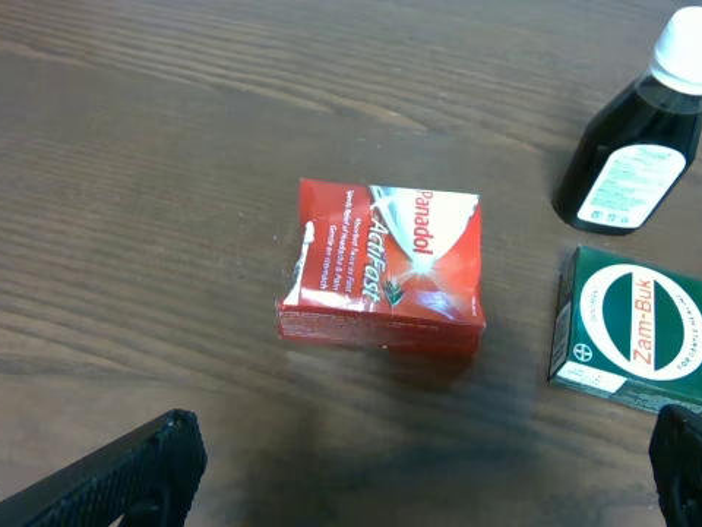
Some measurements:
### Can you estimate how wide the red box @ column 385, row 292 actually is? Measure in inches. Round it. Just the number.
3

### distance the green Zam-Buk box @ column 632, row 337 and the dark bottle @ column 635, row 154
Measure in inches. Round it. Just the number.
3

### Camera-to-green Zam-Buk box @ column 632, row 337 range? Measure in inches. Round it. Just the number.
8

